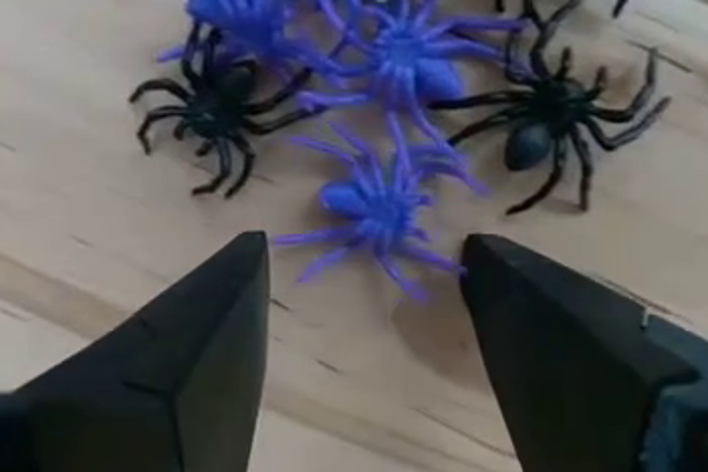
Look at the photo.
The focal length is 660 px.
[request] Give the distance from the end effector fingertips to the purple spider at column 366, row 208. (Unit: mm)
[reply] Approximately 8 mm
